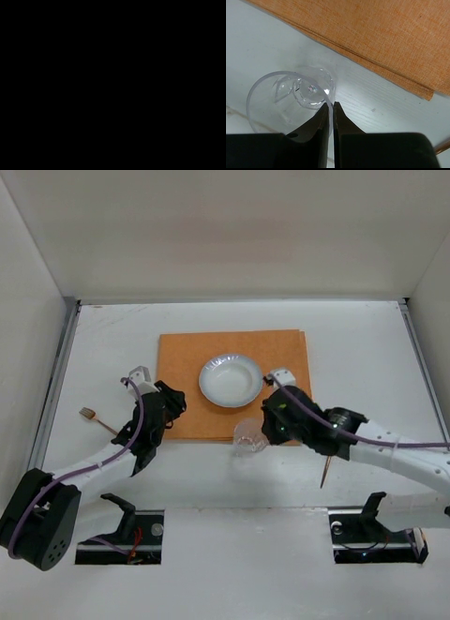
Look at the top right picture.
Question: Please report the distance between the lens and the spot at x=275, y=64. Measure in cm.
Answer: 25.8 centimetres

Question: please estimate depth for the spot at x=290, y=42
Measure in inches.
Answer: 9.7 inches

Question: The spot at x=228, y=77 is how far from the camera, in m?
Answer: 0.274 metres

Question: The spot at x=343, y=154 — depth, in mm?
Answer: 31 millimetres

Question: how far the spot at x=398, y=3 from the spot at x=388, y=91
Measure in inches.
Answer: 4.8 inches

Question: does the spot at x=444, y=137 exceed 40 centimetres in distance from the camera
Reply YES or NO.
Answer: NO

